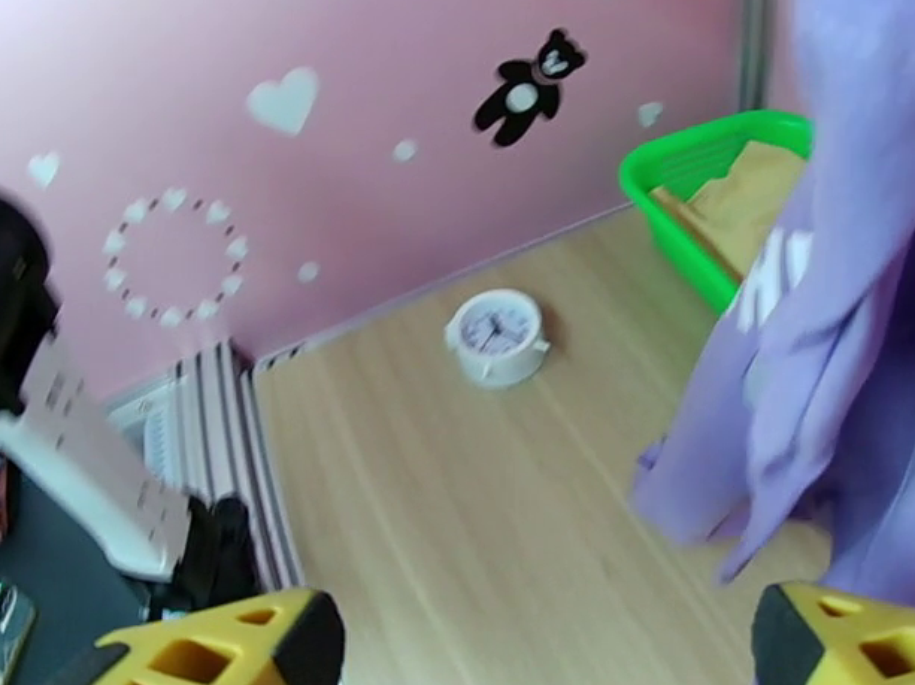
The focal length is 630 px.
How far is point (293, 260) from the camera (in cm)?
65.8
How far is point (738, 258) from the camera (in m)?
0.605
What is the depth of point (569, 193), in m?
0.762
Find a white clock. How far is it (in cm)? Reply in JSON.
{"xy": [496, 330], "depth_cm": 60.0}
